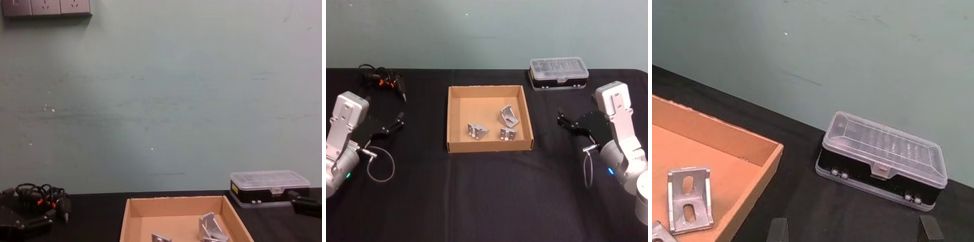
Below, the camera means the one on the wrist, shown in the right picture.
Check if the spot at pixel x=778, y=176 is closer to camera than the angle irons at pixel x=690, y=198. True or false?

False.

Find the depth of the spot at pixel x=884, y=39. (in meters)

Somewhere near 0.666 m.

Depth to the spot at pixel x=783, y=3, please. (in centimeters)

The spot at pixel x=783, y=3 sits about 70.1 cm away.

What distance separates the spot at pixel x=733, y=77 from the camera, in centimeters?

It's about 82.1 cm away.

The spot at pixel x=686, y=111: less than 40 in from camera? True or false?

True.

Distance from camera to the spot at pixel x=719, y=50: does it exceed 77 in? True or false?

False.

